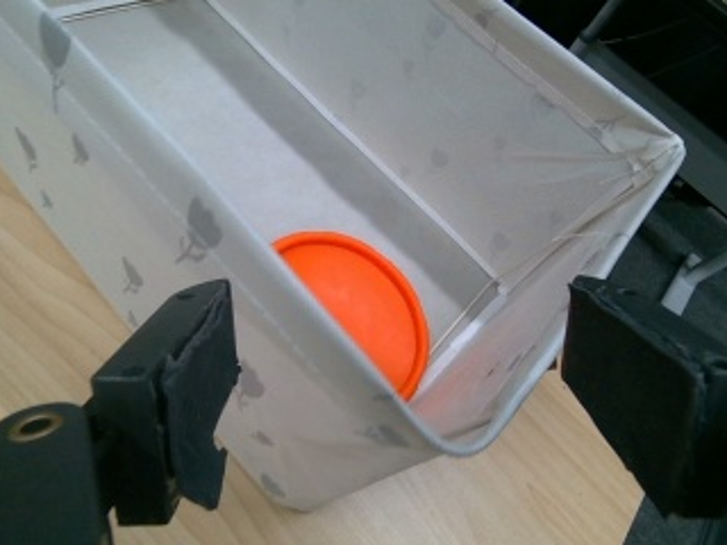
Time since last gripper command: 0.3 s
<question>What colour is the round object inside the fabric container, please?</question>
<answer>The round object is bright orange.</answer>
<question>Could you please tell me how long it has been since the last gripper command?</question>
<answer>It has been 0.3 s since the last gripper command.</answer>
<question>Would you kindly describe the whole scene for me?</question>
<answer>A light-coloured fabric bin with a grey plant-like pattern stands on a light wooden surface, and a round orange object with a raised rim lies inside it. Two black gripper fingers reach in from the left and right sides of the view. The background at the right is dark, with some grey supports visible.</answer>
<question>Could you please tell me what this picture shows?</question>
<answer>The picture shows a pale fabric bin on a wooden surface with a round orange object inside it, seen between two black gripper fingers.</answer>
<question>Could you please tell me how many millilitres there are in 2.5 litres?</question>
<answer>There are 2,500 millilitres in 2.5 litres.</answer>
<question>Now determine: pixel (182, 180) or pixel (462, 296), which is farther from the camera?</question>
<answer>Pixel (462, 296)</answer>
